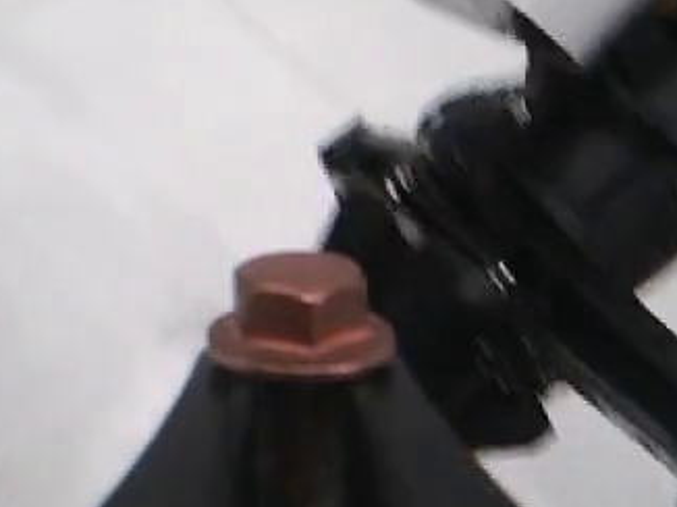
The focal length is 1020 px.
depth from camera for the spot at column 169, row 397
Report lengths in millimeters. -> Around 476 mm.
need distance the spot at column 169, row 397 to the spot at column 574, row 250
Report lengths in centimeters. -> Roughly 26 cm in a straight line.
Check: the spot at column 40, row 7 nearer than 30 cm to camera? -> No
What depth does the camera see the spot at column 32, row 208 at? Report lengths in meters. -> Approximately 0.51 m.
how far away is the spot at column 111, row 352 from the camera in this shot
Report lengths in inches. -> It's 19 in away.
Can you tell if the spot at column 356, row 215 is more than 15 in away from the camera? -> No
